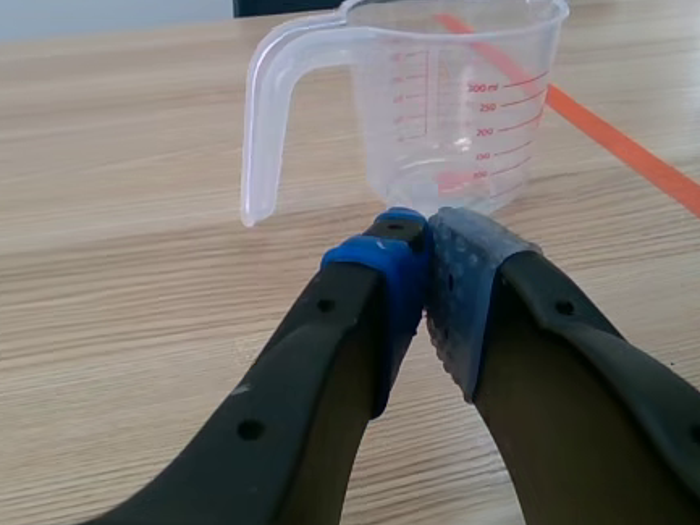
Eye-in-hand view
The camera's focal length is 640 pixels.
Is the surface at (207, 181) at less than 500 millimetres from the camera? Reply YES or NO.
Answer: YES.
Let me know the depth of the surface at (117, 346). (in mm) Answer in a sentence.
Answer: The depth is 229 millimetres.
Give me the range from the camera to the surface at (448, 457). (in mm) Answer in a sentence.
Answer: It's about 182 millimetres away.
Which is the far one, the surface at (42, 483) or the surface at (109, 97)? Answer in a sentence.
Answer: The surface at (109, 97) is further.
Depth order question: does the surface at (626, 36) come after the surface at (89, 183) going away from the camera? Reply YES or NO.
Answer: YES.
